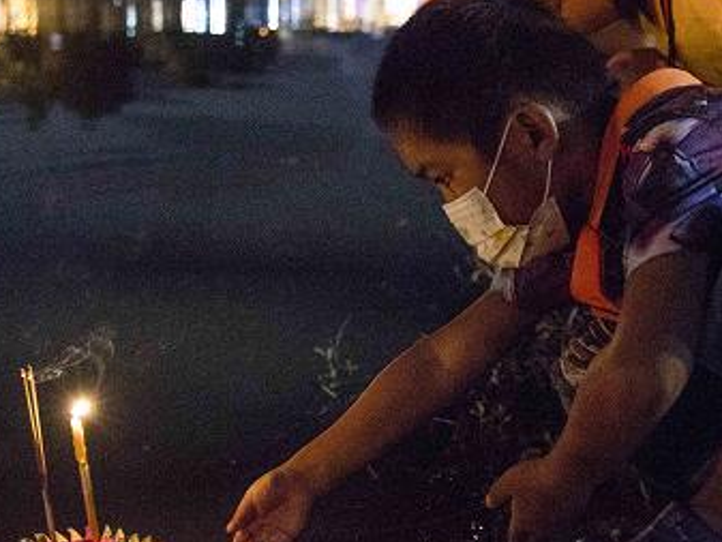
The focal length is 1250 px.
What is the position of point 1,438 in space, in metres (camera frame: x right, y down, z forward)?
(-0.92, 0.42, 3.31)

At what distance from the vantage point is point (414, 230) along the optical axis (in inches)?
226

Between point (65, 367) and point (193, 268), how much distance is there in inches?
50.4

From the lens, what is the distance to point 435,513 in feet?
9.44

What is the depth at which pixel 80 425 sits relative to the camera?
99.0 inches

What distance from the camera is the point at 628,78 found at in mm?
2230

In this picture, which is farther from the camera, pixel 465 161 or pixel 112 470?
pixel 112 470

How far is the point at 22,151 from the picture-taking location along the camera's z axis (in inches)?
305

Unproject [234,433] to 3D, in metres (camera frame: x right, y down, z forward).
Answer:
(-0.33, 0.42, 3.34)

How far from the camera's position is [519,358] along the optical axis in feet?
11.7

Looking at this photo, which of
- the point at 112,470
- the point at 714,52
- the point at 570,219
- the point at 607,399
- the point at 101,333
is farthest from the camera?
the point at 101,333

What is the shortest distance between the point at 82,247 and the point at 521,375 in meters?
2.51

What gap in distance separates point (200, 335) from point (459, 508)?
60.3 inches

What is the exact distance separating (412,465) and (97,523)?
2.70 ft

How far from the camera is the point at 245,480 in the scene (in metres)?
3.08

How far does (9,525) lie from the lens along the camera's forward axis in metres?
2.85

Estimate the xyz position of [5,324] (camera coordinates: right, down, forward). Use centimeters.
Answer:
(-119, 17, 427)

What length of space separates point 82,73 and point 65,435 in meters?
10.5

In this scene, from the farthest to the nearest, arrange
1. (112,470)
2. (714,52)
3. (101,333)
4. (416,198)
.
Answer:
(416,198)
(101,333)
(112,470)
(714,52)

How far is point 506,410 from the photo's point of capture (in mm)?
3269

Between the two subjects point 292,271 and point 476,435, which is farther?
point 292,271

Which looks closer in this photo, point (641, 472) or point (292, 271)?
point (641, 472)

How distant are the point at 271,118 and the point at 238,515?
781 centimetres
